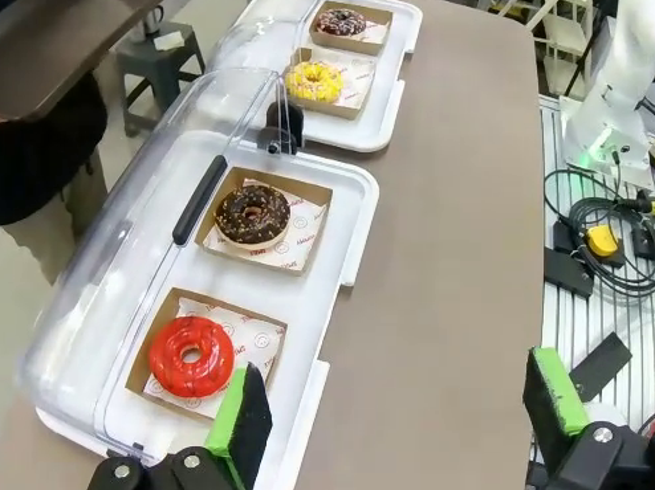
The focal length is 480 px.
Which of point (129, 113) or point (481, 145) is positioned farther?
point (129, 113)

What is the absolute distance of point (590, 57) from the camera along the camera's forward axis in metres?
1.956

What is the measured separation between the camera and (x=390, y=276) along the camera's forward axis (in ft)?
1.953

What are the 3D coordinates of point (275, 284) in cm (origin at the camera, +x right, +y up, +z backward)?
(-6.3, -4.7, -57.1)

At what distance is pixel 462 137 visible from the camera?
2.421 feet

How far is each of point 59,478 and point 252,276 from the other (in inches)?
13.22

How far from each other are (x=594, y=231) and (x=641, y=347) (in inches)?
9.18

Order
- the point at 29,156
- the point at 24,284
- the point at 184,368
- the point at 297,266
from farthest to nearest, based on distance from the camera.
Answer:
the point at 24,284, the point at 29,156, the point at 297,266, the point at 184,368

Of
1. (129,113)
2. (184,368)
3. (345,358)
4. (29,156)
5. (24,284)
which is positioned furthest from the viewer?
(129,113)

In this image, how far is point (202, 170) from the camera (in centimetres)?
43.3

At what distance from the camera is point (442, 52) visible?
0.865 m

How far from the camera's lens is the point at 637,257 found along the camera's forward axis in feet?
2.641

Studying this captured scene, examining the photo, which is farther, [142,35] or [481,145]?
[142,35]

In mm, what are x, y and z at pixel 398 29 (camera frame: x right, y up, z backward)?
(138, 426, -877)

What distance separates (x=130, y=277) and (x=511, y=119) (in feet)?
2.189

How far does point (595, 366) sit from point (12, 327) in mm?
1711

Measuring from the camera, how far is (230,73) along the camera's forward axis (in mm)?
534

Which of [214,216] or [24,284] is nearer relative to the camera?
[214,216]

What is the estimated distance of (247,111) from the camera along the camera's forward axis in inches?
18.74

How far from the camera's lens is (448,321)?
56.5 centimetres

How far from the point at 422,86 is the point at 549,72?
170.5cm

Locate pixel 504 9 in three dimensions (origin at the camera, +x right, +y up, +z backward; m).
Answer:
(0.854, 1.143, -2.031)

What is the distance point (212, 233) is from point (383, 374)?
26.8cm
